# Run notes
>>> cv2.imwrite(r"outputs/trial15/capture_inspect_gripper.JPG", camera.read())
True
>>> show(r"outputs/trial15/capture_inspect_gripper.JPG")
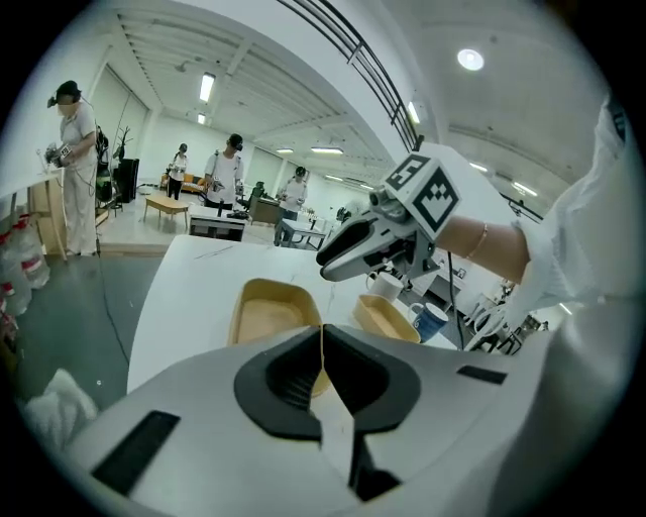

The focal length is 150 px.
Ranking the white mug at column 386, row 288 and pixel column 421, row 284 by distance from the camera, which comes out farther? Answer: Pixel column 421, row 284 is more distant.
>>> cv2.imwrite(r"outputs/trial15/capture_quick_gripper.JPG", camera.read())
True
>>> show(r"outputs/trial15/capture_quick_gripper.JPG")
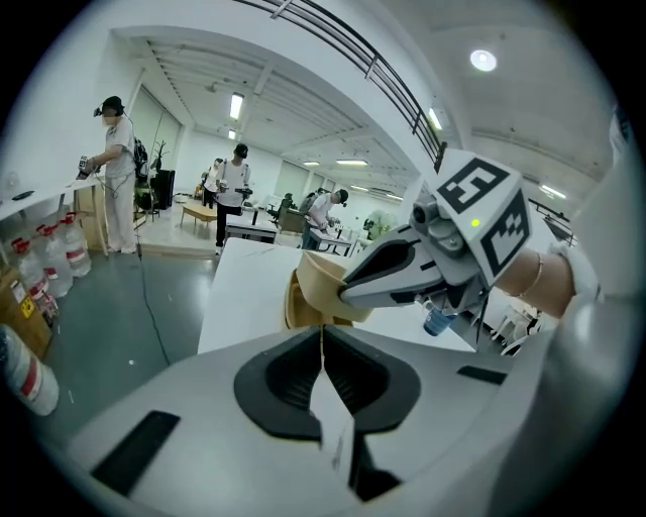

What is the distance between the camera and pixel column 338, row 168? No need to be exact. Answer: It's 4.7 m away.
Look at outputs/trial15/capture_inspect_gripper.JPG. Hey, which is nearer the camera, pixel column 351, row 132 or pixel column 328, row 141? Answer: Pixel column 351, row 132 is nearer the lens.
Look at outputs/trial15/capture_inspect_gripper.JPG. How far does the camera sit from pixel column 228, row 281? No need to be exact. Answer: Approximately 0.3 m.
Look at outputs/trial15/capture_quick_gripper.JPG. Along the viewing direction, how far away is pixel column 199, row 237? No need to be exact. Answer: 2.4 m.
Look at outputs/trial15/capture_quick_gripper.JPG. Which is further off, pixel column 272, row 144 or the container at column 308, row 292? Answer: Pixel column 272, row 144 is further away.
